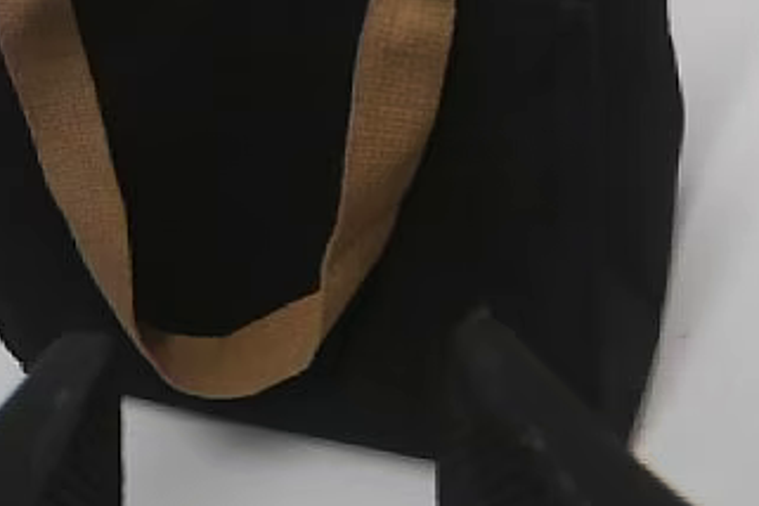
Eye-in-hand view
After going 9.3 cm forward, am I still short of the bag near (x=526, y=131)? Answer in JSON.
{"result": true}
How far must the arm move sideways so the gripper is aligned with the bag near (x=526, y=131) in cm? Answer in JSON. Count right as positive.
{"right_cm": 7.6}
